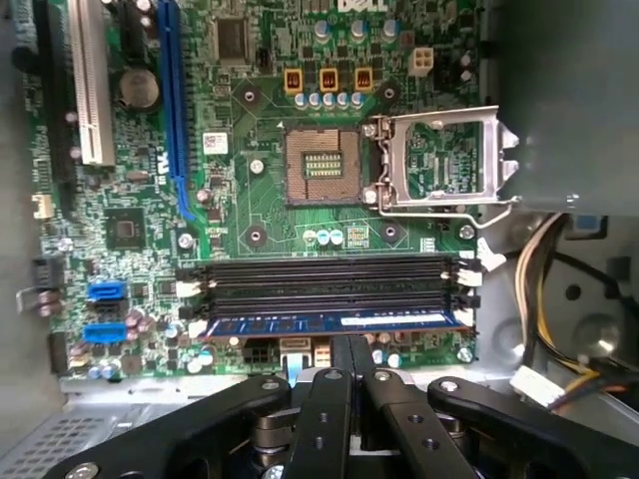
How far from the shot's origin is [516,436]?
0.090m

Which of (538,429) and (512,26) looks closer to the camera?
(538,429)

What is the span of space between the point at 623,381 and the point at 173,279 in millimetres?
235

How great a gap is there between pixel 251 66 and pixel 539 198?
0.158 m

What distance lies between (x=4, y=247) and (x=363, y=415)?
195 mm

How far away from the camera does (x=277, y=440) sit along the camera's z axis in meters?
0.107

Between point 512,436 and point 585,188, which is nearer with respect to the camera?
point 512,436

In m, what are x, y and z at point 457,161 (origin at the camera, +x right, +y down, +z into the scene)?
(0.076, -0.046, 0.217)

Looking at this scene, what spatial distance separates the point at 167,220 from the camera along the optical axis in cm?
21.8

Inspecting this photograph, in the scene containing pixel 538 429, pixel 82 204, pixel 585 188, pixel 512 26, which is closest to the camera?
pixel 538 429

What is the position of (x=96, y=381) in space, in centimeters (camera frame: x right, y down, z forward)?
(-13.6, 8.3, 23.7)

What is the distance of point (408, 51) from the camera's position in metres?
0.209

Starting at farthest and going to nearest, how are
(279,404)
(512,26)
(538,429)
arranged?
1. (512,26)
2. (279,404)
3. (538,429)

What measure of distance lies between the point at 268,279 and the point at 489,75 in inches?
6.57

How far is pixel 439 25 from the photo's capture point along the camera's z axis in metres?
0.208

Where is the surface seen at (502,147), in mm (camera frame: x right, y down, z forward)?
(90, -48, 193)

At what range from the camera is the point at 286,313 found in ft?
0.721

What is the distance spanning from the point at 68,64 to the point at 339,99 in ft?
0.471

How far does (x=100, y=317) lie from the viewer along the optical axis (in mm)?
222

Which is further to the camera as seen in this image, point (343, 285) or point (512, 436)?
point (343, 285)

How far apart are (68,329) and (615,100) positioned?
278 mm

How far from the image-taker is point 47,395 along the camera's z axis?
0.222 meters

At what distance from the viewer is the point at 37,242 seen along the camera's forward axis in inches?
8.48
